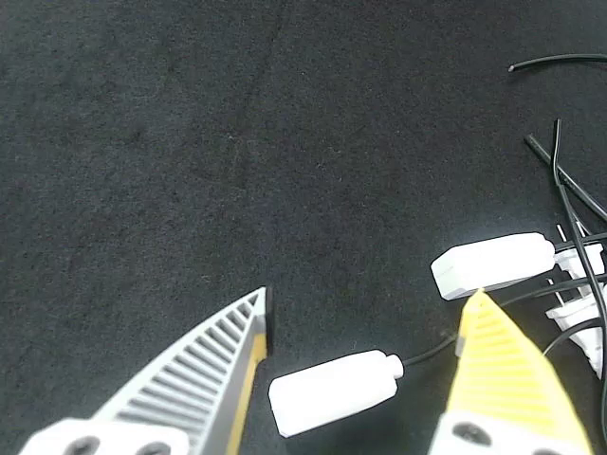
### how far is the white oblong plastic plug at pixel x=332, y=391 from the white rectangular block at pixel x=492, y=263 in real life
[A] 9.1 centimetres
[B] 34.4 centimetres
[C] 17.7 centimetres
[A]

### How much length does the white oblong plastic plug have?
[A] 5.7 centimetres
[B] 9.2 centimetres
[A]

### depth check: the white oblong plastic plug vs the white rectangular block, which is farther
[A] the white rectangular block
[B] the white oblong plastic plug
[A]

